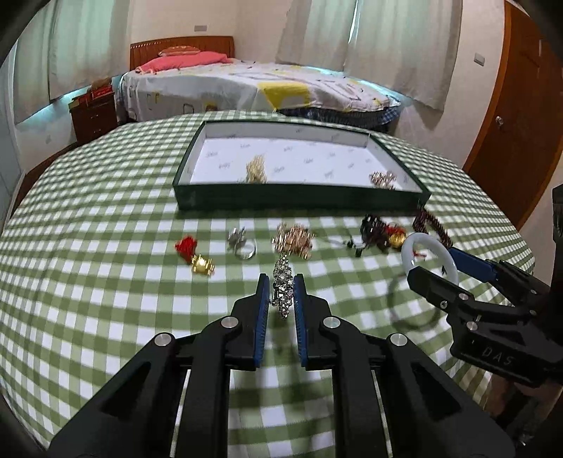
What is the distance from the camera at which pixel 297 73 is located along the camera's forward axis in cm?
104.2

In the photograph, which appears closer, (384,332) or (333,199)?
(384,332)

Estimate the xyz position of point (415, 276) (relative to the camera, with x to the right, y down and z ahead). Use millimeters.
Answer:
(95, 35, 131)

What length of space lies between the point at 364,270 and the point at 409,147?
0.525 m

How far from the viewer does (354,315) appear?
0.160 metres

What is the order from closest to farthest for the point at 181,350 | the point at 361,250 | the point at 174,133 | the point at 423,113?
the point at 181,350
the point at 361,250
the point at 174,133
the point at 423,113

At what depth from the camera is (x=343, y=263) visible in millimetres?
198

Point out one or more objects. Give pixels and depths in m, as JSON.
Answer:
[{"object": "green-checked table", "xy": [106, 299], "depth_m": 0.134}, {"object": "green tray", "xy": [299, 201], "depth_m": 0.236}]

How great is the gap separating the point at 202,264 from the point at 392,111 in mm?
1699

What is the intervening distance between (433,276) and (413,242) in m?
0.047

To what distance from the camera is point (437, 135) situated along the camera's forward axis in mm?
1295

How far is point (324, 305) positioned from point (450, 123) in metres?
1.879

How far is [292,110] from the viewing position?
643mm

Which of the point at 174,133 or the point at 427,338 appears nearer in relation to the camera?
the point at 427,338

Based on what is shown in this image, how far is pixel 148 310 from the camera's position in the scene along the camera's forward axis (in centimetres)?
13.9

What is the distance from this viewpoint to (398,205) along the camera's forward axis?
263mm

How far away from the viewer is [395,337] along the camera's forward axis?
0.218 feet

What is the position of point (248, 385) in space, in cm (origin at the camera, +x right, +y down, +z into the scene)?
(-2.2, 10.4, 11.4)
